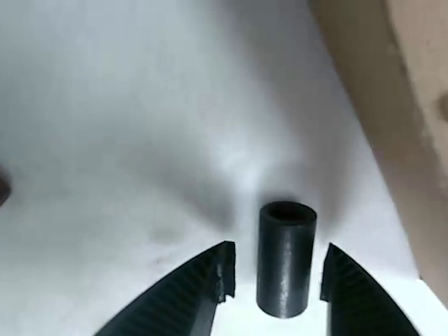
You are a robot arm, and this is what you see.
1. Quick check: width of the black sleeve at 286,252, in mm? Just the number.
16
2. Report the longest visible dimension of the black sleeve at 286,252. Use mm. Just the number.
36
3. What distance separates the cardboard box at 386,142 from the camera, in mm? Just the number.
94
